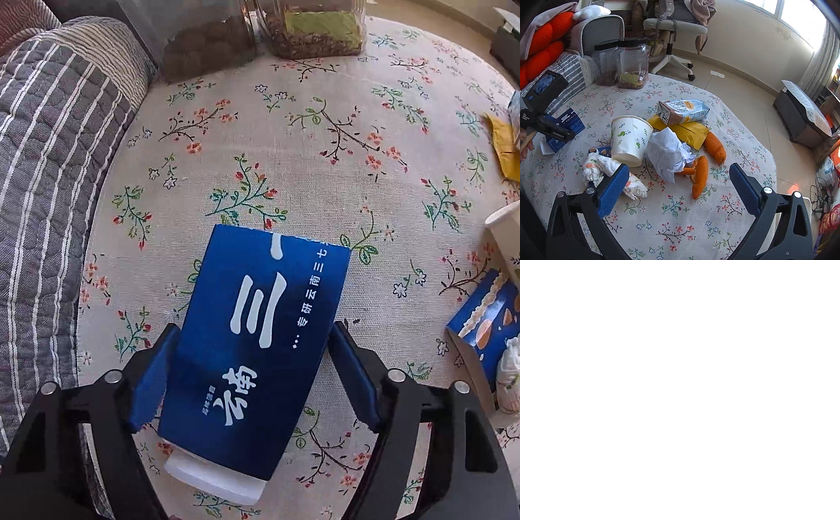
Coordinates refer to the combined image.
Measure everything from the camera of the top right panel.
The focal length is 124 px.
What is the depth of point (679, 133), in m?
0.25
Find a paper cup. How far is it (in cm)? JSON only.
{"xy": [630, 140], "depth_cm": 18.5}
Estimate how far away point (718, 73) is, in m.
1.28
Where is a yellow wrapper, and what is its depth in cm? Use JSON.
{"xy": [690, 132], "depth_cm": 25.4}
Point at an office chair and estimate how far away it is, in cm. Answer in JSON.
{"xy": [672, 30], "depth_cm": 62.9}
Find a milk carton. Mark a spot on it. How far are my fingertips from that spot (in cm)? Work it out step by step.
Where the fingertips would meet: pixel (681, 165), depth ~ 12.9 cm
Milk carton: pixel (682, 112), depth ~ 25.8 cm
Ahead = object depth - fingertip depth = 25.8 - 12.9 = 12.9 cm
Right of the fingertips ~ 0.3 cm
Down from the fingertips ~ -7.6 cm
Distance = sqrt(ahead**2 + right**2 + down**2) = sqrt(12.9**2 + 0.3**2 + (-7.6)**2) = 15.0 cm
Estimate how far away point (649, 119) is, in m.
0.28
